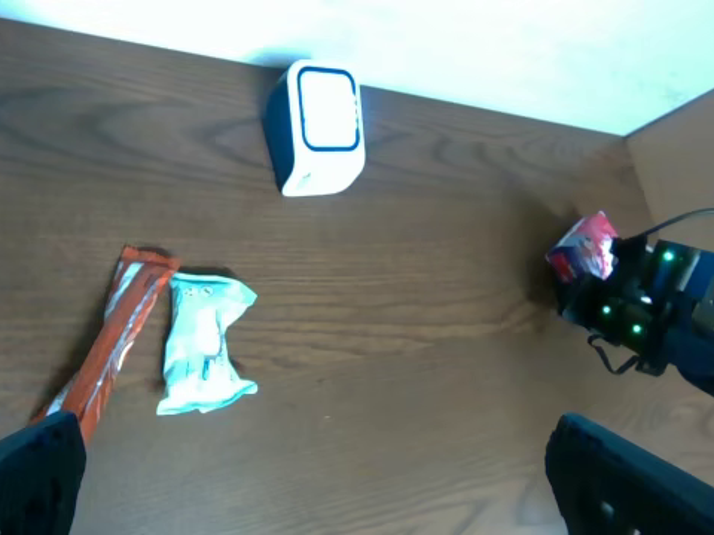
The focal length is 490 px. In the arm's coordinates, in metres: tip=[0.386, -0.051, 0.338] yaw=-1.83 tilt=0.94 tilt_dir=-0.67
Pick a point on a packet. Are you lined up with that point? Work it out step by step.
Packet: at (213, 297)
Where the gripper would land, going straight down: (98, 451)
Offset right in the picture ≈ 0.069 m
Offset up in the picture ≈ 0.127 m
Picture right, in the arm's axes = (cos(yaw), sin(yaw)) = (cos(-1.83), sin(-1.83)) = (-0.256, -0.967)
Picture up, in the arm's axes = (-sin(yaw), cos(yaw)) = (0.967, -0.256)
Move = offset right × picture right + offset up × picture up = 0.069 × (-0.256, -0.967) + 0.127 × (0.967, -0.256) = (0.105, -0.099) m
Goal = tip + move = (0.386, -0.051) + (0.105, -0.099) = (0.491, -0.150) m
Distance to move = √(0.105² + (-0.099)²) = 0.144 m
Lined up (within 0.02 m)? 0.144 ≥ 0.02, so no
